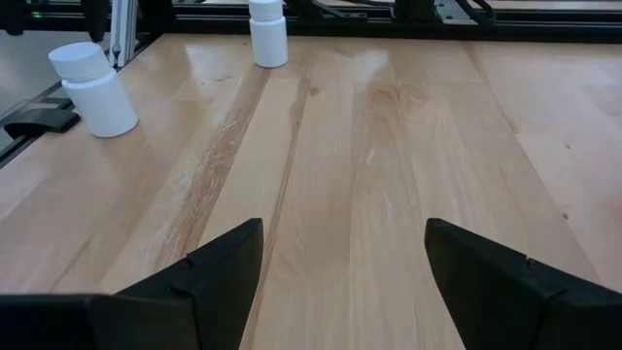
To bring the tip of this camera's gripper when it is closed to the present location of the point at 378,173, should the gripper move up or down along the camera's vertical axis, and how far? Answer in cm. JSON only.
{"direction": "up", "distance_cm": 2.1}

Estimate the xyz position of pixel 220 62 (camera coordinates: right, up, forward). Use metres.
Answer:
(-0.114, 0.141, 0.385)

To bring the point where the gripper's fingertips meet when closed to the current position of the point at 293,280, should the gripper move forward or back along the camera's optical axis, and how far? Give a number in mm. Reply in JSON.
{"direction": "forward", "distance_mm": 68}

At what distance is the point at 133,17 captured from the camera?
0.395 metres

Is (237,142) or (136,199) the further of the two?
(237,142)

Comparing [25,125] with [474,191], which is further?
[25,125]

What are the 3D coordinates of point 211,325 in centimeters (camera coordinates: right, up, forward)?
(-2.2, -3.2, 6.6)

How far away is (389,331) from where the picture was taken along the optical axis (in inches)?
6.16

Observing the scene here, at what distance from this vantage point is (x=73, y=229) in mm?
205

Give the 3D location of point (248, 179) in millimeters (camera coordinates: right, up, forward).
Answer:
(-48, -2, 236)

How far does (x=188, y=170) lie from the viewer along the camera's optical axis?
0.801 ft

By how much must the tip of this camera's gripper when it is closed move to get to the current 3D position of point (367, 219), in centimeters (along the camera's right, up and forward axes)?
(2.6, -0.9, 9.8)

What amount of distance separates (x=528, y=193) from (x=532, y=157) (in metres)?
0.047

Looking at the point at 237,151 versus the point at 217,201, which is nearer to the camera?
the point at 217,201

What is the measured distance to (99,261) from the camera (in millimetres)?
187

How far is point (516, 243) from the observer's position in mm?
191

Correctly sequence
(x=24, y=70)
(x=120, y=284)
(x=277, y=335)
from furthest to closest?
(x=24, y=70)
(x=120, y=284)
(x=277, y=335)

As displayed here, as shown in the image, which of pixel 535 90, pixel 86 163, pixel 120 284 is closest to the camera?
pixel 120 284

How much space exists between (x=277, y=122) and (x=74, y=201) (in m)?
0.168

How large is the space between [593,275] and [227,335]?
206 millimetres

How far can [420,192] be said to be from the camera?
0.224m

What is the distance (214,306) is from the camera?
0.068m

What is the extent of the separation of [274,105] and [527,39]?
354 millimetres

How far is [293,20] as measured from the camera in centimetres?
42.5

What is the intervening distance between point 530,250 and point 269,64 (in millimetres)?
309

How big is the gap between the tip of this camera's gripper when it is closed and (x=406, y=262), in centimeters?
9.3

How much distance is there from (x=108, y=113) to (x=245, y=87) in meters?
0.132
